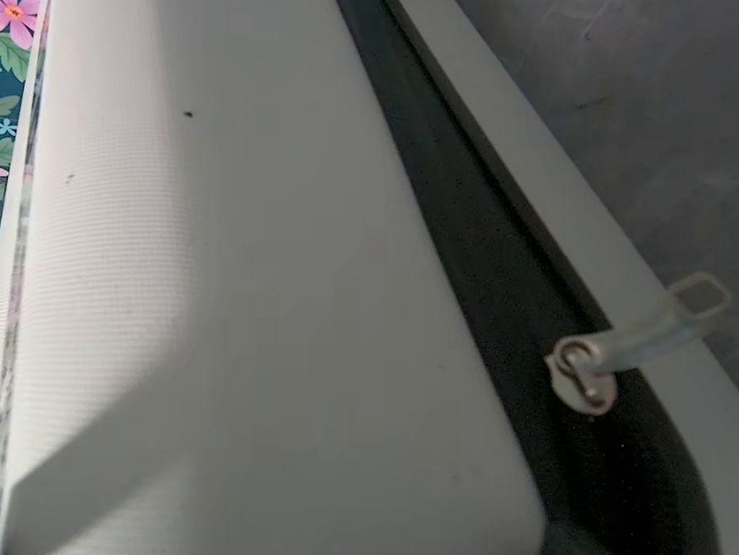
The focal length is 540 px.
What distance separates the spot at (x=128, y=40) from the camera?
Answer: 125mm
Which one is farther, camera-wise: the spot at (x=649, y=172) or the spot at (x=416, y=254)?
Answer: the spot at (x=649, y=172)
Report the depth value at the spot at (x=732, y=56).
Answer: 226mm
